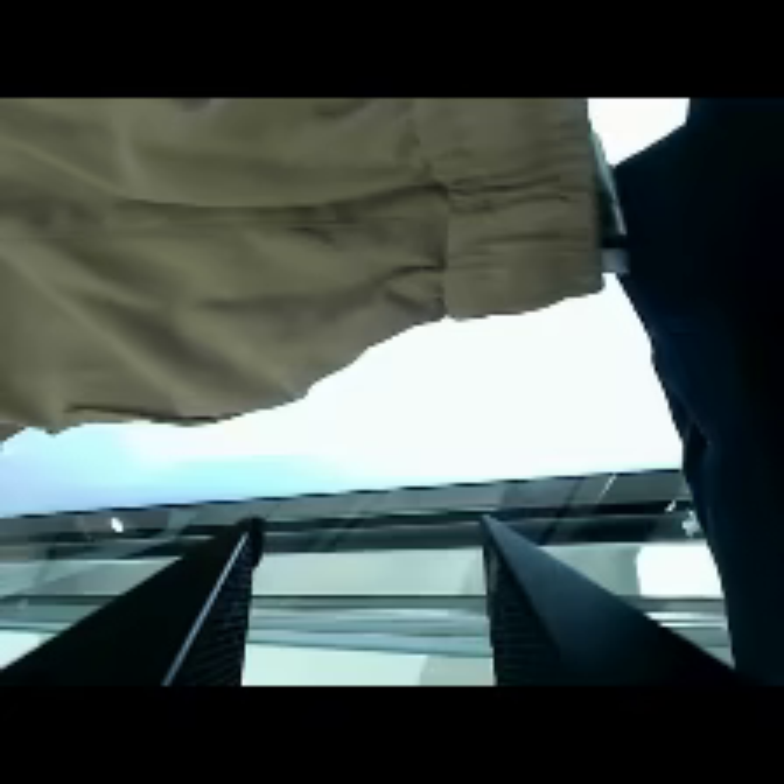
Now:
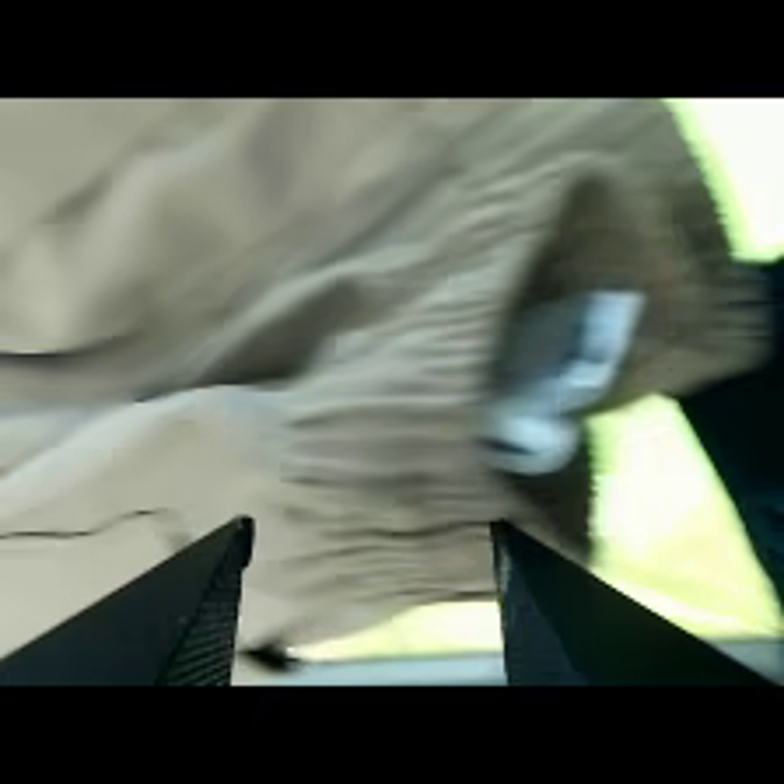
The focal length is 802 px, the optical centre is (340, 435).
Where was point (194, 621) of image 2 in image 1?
on the gripper
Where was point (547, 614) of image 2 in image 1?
on the gripper
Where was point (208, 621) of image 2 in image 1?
on the gripper
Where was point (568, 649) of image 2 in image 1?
on the gripper
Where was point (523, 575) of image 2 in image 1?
on the gripper
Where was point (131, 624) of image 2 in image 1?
on the gripper
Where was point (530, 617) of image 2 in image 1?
on the gripper
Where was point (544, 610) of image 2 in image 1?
on the gripper
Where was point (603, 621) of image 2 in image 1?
on the gripper
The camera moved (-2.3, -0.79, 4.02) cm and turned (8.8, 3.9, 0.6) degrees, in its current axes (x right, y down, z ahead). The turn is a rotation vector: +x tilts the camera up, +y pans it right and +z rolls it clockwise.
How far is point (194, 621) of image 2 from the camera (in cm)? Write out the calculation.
In image 1: it moves with the camera, so can't triangulate
Depth ≈ 12.8 cm
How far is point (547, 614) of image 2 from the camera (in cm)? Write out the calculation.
In image 1: it moves with the camera, so can't triangulate
Depth ≈ 12.7 cm
